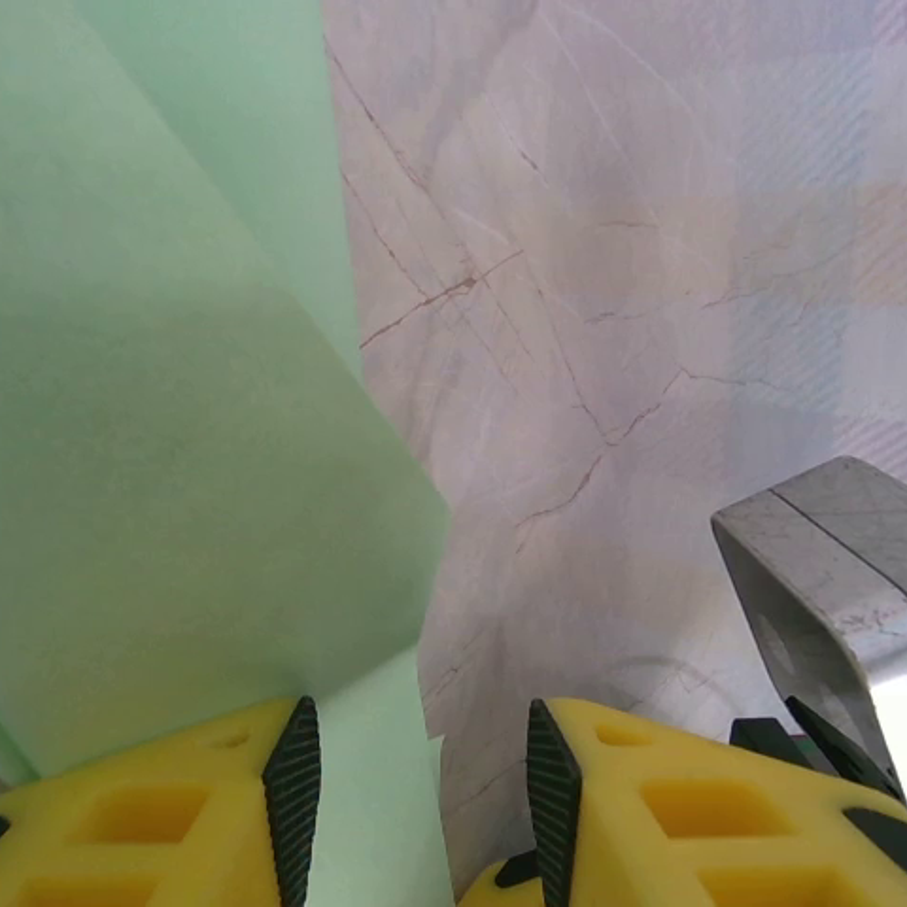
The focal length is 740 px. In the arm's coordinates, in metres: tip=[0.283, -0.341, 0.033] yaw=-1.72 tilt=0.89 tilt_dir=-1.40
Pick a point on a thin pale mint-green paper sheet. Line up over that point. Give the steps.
Thin pale mint-green paper sheet: at (95, 429)
Spot straight below the gripper: (348, 701)
Gap right in the picture ≈ -0.033 m
Gap up in the picture ≈ 0.042 m
Picture right, in the arm's axes = (cos(yaw), sin(yaw)) = (cos(-1.72), sin(-1.72)) = (-0.149, -0.989)
Picture up, in the arm's axes = (-sin(yaw), cos(yaw)) = (0.989, -0.149)
Move = gap right · picture right + gap up · picture up = -0.033 · (-0.149, -0.989) + 0.042 · (0.989, -0.149) = (0.046, 0.026) m
New position = tip + move = (0.283, -0.341) + (0.046, 0.026) = (0.329, -0.315) m
Distance to move = √(0.046² + 0.026²) = 0.053 m
Lined up before moving (within 0.02 m)? 0.053 ≥ 0.02, so no
